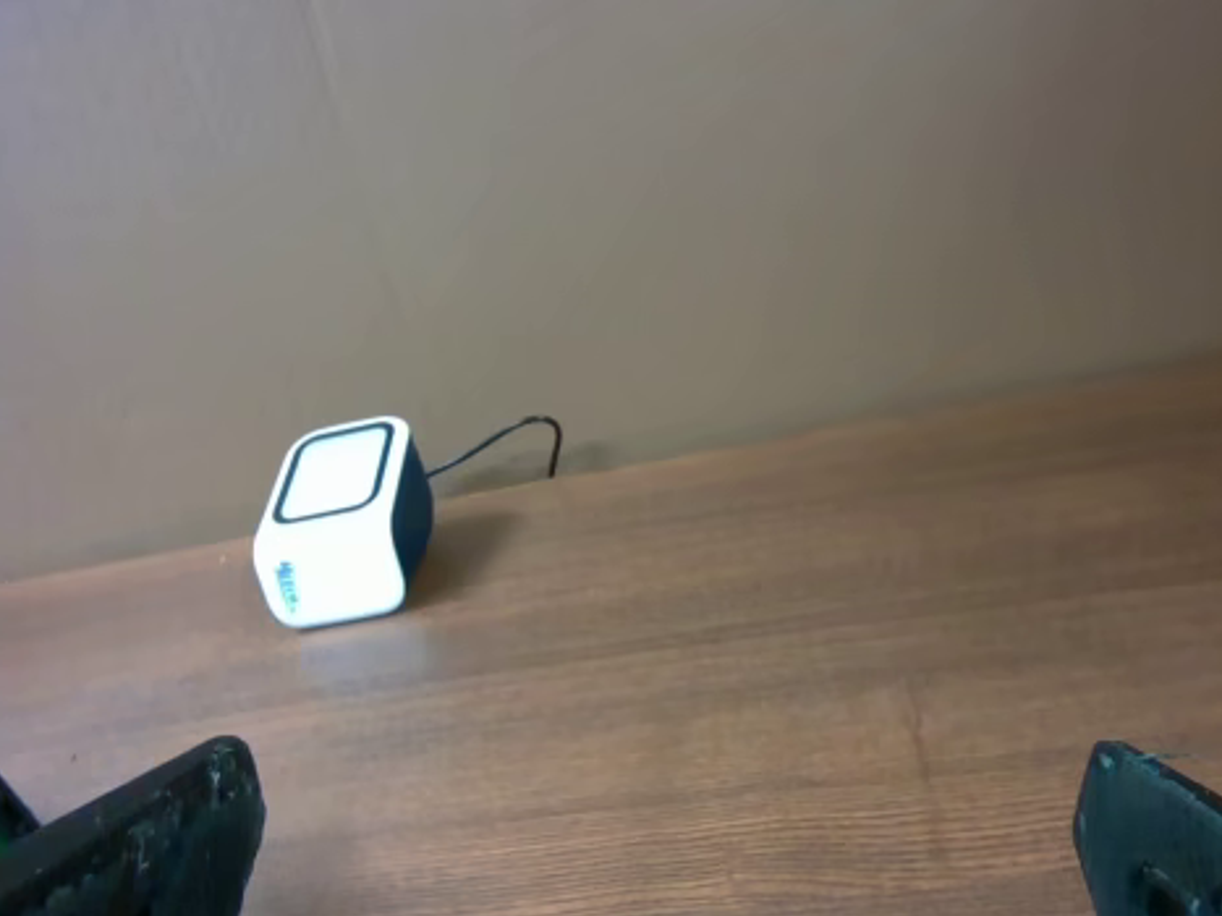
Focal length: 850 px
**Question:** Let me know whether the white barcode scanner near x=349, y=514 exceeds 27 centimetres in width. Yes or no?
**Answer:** No.

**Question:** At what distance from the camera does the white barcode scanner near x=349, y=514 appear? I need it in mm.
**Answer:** Roughly 508 millimetres.

